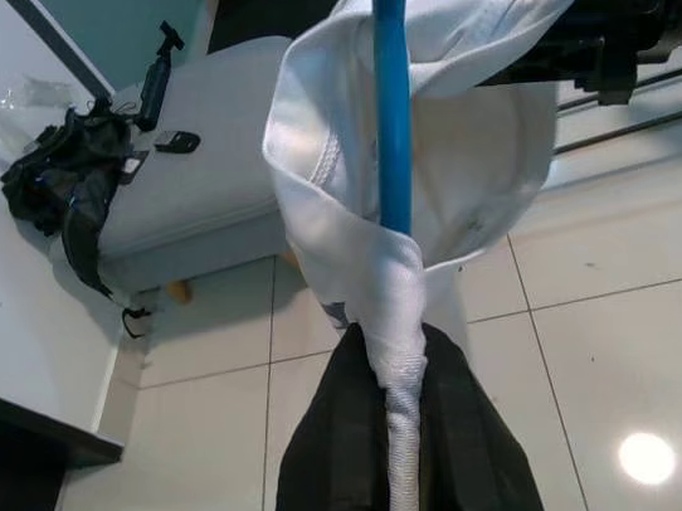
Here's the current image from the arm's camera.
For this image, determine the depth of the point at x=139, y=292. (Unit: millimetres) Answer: 1178 mm
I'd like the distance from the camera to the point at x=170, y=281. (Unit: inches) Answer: 43.3 in
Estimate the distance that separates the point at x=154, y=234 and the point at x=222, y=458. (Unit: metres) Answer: 0.450 m
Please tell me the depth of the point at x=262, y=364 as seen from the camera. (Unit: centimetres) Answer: 108.6 cm
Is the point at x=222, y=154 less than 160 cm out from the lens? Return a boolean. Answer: true
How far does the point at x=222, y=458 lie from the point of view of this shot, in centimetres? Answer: 98.6 cm
